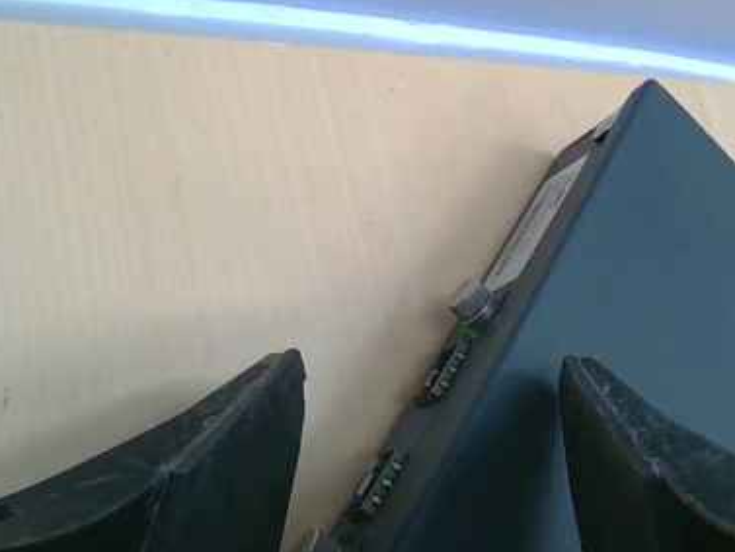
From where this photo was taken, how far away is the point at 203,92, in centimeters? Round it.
19 cm
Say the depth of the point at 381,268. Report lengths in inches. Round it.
8 in
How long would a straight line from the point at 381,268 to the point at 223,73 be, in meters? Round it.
0.06 m
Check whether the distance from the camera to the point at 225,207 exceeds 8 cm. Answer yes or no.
Yes
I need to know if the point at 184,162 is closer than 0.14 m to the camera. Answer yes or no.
No
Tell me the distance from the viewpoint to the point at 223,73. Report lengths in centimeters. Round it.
19 cm
